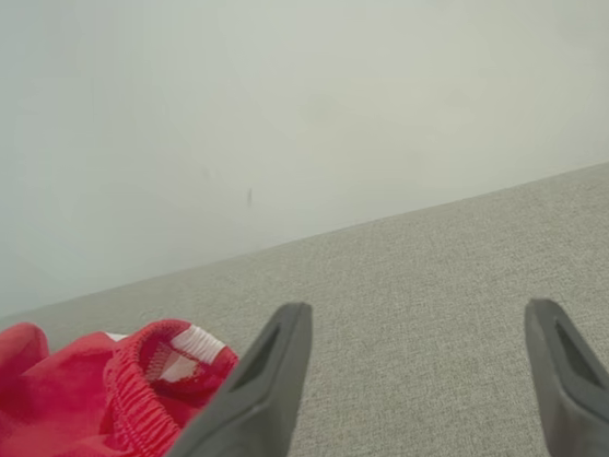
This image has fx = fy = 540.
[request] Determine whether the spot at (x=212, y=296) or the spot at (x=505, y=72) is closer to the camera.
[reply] spot at (x=212, y=296)
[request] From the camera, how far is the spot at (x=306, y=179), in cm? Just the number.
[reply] 58.7
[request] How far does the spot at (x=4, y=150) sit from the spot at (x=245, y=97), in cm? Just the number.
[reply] 25.0
